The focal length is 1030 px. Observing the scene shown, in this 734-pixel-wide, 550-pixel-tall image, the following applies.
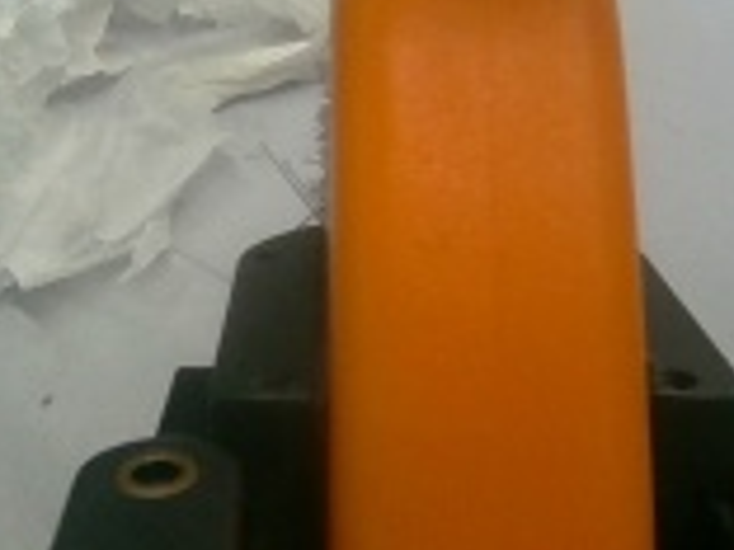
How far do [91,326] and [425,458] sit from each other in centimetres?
17.9

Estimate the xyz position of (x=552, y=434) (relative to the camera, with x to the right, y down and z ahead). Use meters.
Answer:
(0.013, 0.011, 0.070)

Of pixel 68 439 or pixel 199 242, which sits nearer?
pixel 68 439

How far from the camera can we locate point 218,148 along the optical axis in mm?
269

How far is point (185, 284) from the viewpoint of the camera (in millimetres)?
240

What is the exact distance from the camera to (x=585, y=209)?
0.074m

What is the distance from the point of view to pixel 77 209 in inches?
9.54

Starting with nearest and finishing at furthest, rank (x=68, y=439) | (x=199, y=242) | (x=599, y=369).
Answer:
(x=599, y=369) < (x=68, y=439) < (x=199, y=242)

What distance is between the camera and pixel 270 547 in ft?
0.254

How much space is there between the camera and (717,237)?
229 mm

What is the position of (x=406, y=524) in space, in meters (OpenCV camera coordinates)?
(0.003, 0.017, 0.068)

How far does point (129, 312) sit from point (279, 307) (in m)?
0.152

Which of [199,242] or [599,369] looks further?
[199,242]

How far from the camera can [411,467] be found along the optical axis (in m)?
0.069

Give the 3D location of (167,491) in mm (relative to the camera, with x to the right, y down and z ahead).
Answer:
(-14, 15, 71)

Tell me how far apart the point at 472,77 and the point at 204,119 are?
20.1cm

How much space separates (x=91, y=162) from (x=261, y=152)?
4.3 cm

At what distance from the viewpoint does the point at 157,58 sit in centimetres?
29.4

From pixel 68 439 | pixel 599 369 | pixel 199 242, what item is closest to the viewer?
pixel 599 369

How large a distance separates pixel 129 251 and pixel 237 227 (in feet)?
0.087

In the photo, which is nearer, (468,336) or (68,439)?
(468,336)

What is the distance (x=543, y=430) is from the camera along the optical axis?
0.070 meters

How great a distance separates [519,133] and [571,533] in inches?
1.13
